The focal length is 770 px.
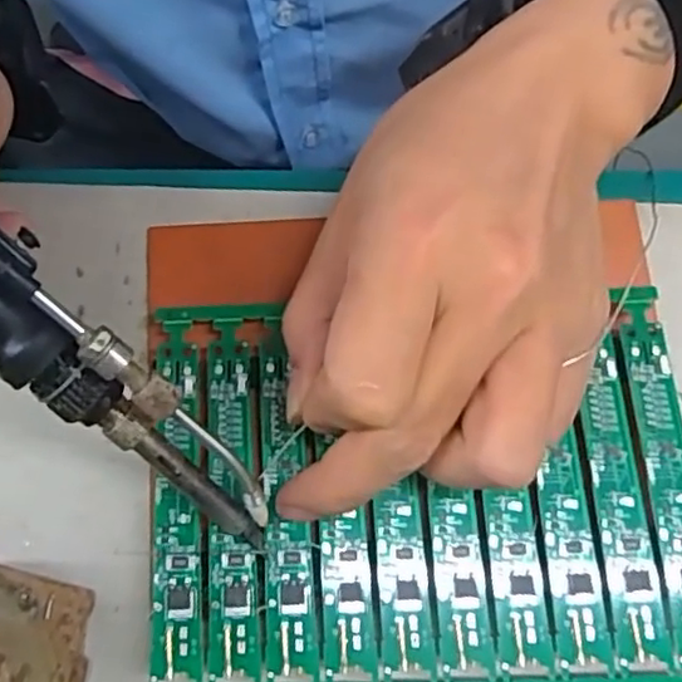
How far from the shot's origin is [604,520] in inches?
9.52

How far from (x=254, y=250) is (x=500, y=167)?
9.8 cm

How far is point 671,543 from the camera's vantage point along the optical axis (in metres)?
0.24

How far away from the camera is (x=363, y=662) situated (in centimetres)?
22.7

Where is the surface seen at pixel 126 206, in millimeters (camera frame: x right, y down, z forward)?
(-78, -49, 271)

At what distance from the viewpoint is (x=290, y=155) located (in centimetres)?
43.0

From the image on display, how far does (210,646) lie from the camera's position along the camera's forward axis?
8.83 inches

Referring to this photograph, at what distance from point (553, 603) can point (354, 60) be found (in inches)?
10.62

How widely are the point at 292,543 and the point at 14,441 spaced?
0.10 m

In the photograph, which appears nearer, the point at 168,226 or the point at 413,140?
the point at 413,140

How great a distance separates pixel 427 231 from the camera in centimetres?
18.9

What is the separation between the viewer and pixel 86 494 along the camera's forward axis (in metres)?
0.25

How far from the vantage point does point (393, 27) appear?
0.37 m

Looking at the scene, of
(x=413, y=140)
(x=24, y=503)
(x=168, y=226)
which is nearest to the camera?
(x=413, y=140)

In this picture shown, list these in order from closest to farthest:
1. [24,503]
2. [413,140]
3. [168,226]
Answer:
[413,140], [24,503], [168,226]

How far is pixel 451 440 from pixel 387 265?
0.05 meters

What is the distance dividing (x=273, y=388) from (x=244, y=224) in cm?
6.3

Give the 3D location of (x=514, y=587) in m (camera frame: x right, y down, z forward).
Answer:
(0.050, 0.072, 0.235)

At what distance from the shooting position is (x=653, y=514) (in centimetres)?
24.3

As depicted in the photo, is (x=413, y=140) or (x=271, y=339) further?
(x=271, y=339)

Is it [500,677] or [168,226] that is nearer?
[500,677]

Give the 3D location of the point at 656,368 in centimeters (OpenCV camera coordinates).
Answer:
(9.9, 0.8, 25.5)
